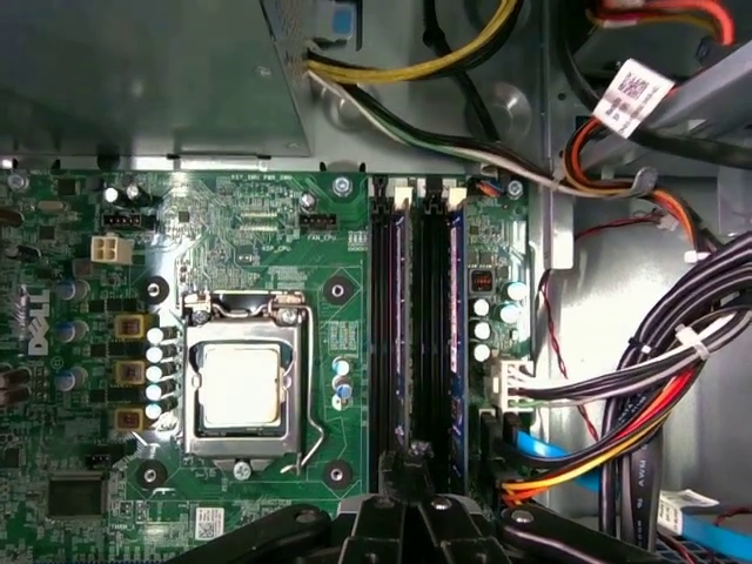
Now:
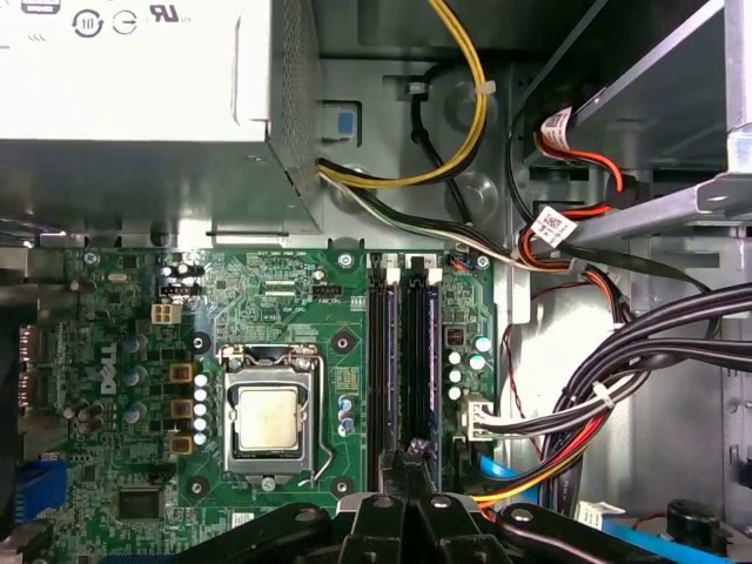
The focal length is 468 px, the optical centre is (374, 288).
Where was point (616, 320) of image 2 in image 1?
[698, 249]
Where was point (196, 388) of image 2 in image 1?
[150, 346]
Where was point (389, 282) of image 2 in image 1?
[398, 206]
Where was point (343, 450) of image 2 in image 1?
[338, 427]
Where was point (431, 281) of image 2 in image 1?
[453, 204]
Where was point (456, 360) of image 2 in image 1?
[483, 310]
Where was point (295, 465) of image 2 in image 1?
[276, 446]
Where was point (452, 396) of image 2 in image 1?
[479, 357]
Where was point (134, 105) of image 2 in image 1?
out of view
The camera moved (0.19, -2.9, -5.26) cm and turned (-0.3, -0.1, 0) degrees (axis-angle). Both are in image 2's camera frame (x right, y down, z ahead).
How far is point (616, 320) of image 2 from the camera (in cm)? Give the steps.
Same point in image 1: (698, 249)
Lens distortion: small
Without the rotation = (698, 249) rotated by (0.3, 0.1, 0) degrees = (699, 246)
Disparity in x = 699 - 616 = 83 px
Pixels from centre = 699 - 374 = 325 px
Depth = (focal length × move right - pixels from centre × move ahead) / disparity = (468 × 0.19 - 325 × (-5.26)) / 83 = (88.92 - (-1709.5)) / 83 = 1798.42 / 83 = 21.7 cm
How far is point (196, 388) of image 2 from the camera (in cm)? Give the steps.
Same point in image 1: (150, 346)
Lens distortion: small
Without the rotation = (150, 346) rotated by (0.3, 0.1, 0) degrees = (151, 343)
Disparity in x = 151 - 196 = -45 px
Pixels from centre = 151 - 374 = -223 px
Depth = (focal length × move right - pixels from centre × move ahead) / disparity = (468 × 0.19 - (-223) × (-5.26)) / (-45) = (88.92 - 1172.98) / (-45) = -1084.06 / (-45) = 24.1 cm
